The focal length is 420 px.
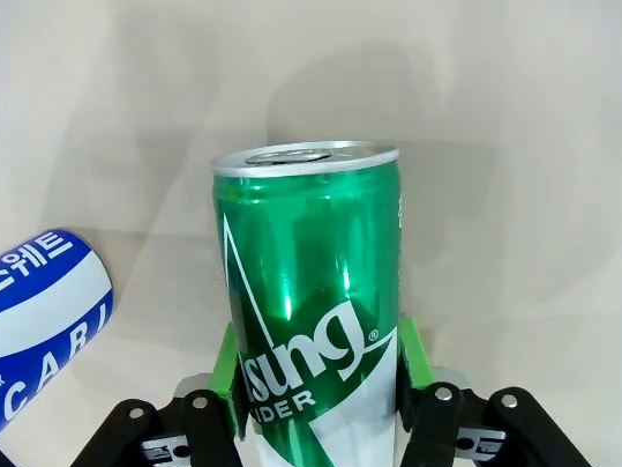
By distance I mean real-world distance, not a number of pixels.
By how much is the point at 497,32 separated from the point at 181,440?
153 mm

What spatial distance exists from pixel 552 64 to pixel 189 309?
16.5cm

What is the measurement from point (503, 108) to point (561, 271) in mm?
66

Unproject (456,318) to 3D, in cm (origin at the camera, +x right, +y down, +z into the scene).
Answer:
(5.5, 3.2, 15.0)

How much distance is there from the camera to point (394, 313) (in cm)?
11.4

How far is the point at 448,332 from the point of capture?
15.3 centimetres

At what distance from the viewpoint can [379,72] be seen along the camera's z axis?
0.13 m

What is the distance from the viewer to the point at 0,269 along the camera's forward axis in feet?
0.39

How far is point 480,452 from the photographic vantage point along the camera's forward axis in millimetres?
93

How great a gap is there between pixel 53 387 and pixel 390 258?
208 millimetres

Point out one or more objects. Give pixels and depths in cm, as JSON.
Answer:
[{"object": "green can", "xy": [307, 279], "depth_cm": 9.8}]

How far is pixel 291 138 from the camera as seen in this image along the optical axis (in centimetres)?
13.8

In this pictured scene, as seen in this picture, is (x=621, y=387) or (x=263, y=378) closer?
(x=263, y=378)

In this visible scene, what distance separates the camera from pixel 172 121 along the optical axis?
141mm

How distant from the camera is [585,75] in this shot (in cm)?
11.6

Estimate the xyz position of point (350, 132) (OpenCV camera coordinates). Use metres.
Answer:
(0.013, -0.033, 0.135)

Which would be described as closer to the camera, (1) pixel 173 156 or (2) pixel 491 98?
(2) pixel 491 98

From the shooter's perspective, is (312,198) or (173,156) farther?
(173,156)
